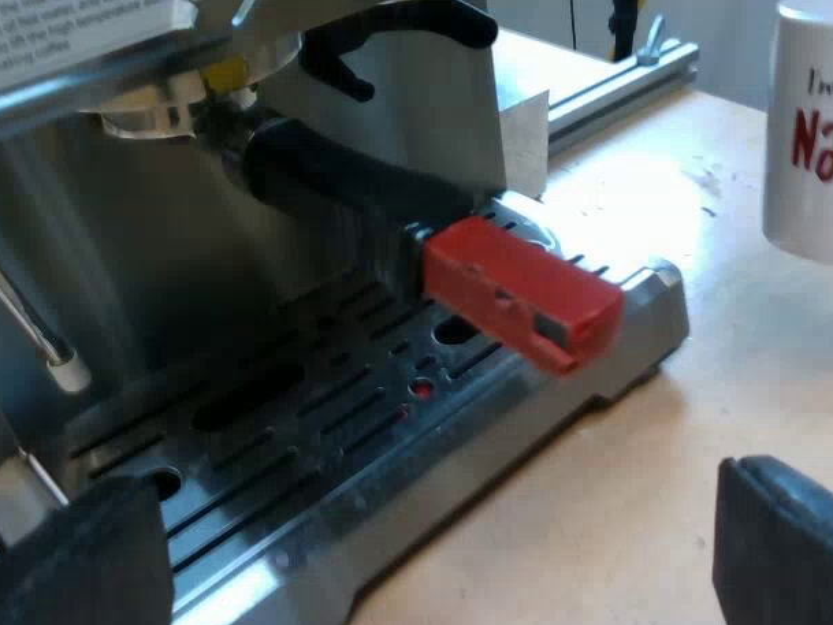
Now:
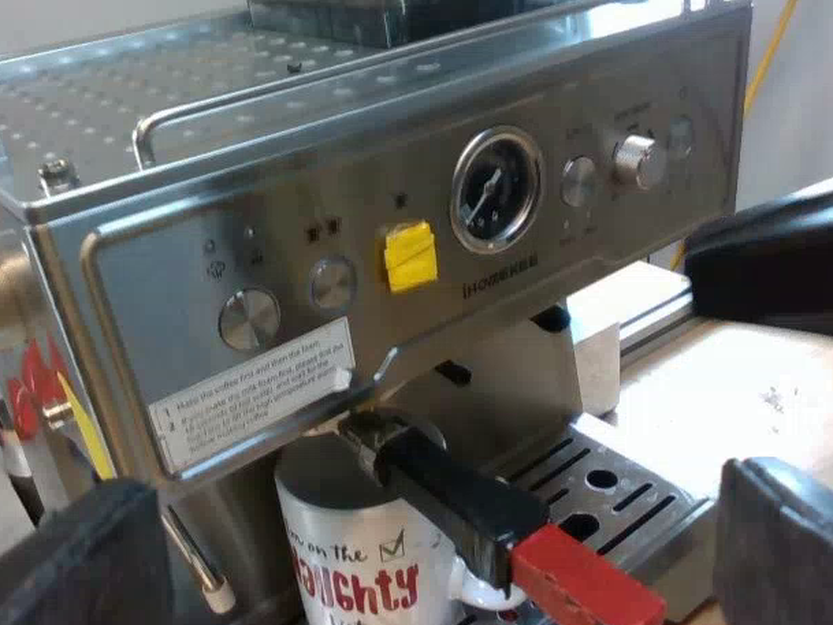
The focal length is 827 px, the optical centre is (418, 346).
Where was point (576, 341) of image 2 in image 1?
[500, 109]
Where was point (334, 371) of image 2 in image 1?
[170, 0]
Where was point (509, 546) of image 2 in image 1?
[420, 236]
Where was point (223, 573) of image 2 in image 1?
[73, 345]
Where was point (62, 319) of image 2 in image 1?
out of view
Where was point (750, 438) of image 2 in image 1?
[685, 222]
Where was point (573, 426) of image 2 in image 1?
[497, 200]
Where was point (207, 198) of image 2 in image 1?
out of view
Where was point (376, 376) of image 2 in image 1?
[235, 21]
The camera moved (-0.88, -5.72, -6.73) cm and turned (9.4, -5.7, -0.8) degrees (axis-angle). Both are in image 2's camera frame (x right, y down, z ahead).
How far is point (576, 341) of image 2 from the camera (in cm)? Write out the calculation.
Same point in image 1: (500, 109)
Lens distortion: small
Without the rotation = (500, 109) rotated by (-9.4, 5.7, 0.8) degrees = (583, 250)
Shift in y = 250 − 341 = -91 px
Pixels from centre = 250 − 346 = -96 px
Depth = (focal length × move down − pixels from centre × move ahead) / shift = (827 × (-5.72) − (-96) × (-6.73)) / (-91) = (-4730.44 − 646.08) / (-91) = -5376.52 / (-91) = 59.1 cm
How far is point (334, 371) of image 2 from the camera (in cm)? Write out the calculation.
Same point in image 1: (170, 0)
Lens distortion: small
Without the rotation = (170, 0) rotated by (-9.4, 5.7, 0.8) degrees = (271, 154)
Shift in y = 154 − 371 = -217 px
Pixels from centre = 154 − 346 = -192 px
Depth = (focal length × move down − pixels from centre × move ahead) / shift = (827 × (-5.72) − (-192) × (-6.73)) / (-217) = (-4730.44 − 1292.16) / (-217) = -6022.6 / (-217) = 27.8 cm
